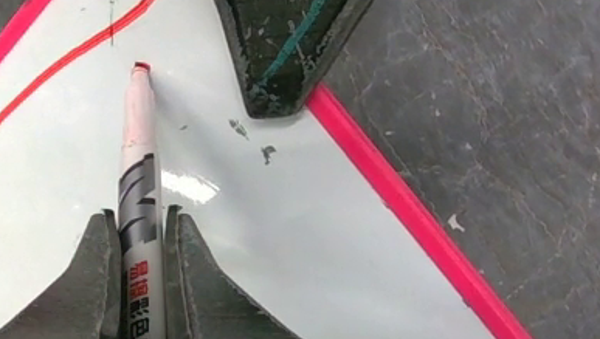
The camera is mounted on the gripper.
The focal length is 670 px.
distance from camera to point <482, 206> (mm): 420
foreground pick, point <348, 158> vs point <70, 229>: point <348, 158>
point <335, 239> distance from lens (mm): 179
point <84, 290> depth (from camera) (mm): 92
